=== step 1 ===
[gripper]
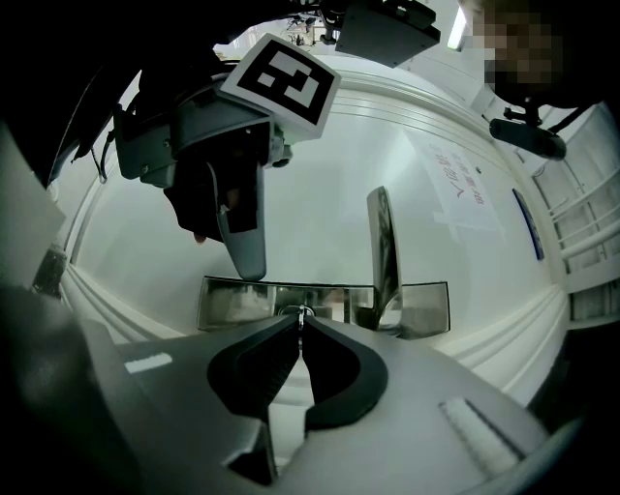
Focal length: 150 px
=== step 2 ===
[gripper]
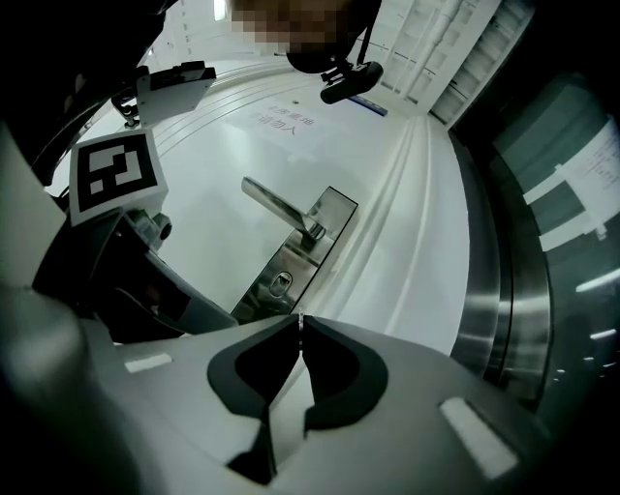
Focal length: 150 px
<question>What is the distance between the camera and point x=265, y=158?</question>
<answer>Approx. 0.288 meters</answer>
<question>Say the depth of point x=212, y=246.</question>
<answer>Approx. 0.213 meters</answer>
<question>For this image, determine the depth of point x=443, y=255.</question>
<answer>Approx. 0.227 meters</answer>
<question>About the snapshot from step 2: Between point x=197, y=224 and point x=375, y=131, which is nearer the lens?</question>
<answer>Point x=197, y=224</answer>
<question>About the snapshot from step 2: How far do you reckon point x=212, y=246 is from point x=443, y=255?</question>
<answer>Approx. 0.421 meters</answer>
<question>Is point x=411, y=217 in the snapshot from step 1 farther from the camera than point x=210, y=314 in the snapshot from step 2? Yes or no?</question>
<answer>Yes</answer>
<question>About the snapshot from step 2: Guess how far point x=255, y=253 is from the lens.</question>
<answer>Approx. 0.222 meters</answer>
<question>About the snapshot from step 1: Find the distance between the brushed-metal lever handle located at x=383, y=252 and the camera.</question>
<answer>Approx. 0.117 meters</answer>
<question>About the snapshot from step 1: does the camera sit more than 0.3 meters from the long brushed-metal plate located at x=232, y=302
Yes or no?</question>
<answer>No</answer>
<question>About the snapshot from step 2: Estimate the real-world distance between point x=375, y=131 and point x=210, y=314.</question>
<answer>Approx. 0.629 meters</answer>
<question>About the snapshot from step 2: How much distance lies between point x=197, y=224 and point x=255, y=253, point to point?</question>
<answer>Approx. 0.123 meters</answer>
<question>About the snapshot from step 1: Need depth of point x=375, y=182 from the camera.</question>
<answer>Approx. 0.223 meters</answer>
